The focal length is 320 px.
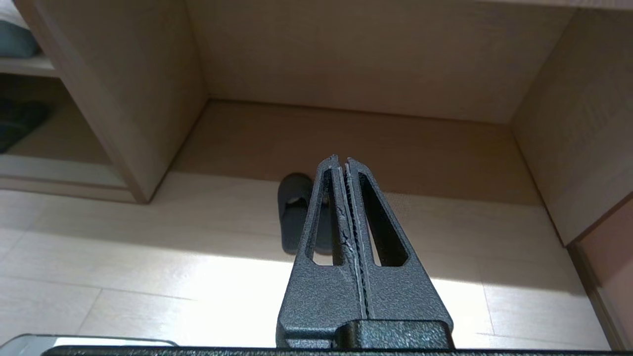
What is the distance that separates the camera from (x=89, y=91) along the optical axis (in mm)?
656

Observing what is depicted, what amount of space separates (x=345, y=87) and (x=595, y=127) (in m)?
0.722

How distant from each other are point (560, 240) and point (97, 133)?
3.972 feet

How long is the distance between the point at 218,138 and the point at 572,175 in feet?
3.486

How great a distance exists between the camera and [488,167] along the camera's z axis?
1.042 meters

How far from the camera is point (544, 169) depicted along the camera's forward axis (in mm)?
957

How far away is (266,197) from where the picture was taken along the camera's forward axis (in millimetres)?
950

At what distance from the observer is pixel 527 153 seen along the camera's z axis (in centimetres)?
104.9

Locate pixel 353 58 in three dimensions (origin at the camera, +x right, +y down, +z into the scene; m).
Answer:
(0.118, -0.402, 1.067)

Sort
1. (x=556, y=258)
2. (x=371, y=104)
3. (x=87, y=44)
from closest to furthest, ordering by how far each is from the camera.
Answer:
(x=87, y=44), (x=556, y=258), (x=371, y=104)

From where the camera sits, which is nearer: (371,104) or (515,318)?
(515,318)

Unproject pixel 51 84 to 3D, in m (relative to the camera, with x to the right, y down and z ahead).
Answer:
(-0.974, -0.341, 1.152)

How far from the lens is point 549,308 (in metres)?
0.749

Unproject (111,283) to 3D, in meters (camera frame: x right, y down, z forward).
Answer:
(-0.504, 0.256, 0.768)

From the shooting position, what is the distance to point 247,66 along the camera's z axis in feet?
3.724

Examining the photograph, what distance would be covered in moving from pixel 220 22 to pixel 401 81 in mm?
635

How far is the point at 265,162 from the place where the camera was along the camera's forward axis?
40.82 inches

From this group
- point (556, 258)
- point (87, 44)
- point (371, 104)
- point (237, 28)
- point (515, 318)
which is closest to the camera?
point (87, 44)

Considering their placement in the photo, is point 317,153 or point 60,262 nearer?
point 60,262

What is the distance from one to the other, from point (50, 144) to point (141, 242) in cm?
45.8

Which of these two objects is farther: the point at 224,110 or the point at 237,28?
the point at 224,110

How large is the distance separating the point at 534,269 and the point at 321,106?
2.782 ft

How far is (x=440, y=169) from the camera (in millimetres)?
1032
